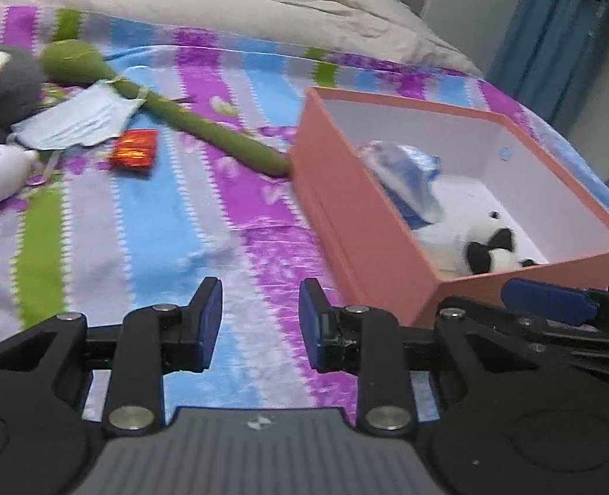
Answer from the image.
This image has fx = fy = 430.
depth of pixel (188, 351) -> 3.8 in.
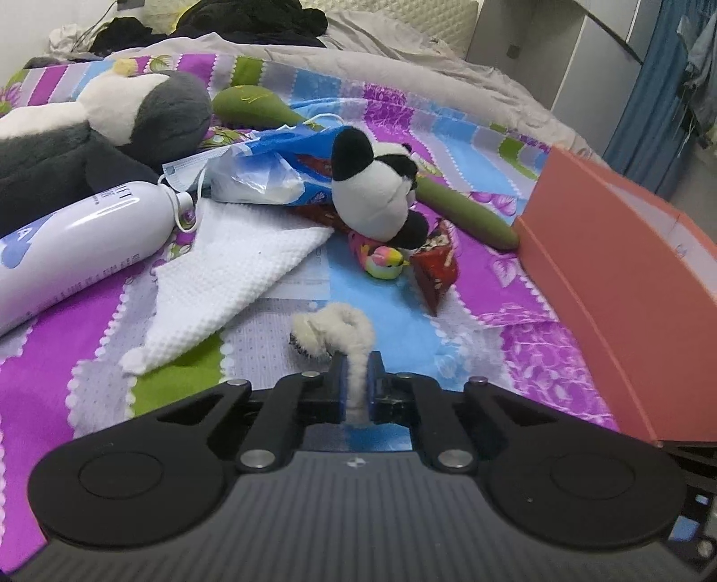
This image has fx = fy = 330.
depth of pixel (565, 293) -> 9.6 in.
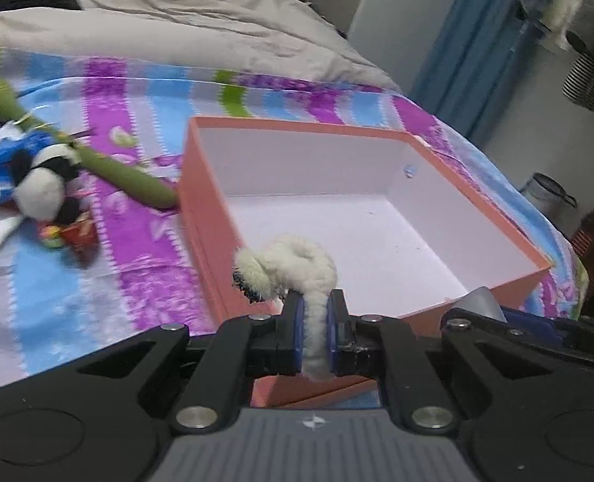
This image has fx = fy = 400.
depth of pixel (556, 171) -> 77.4 in.
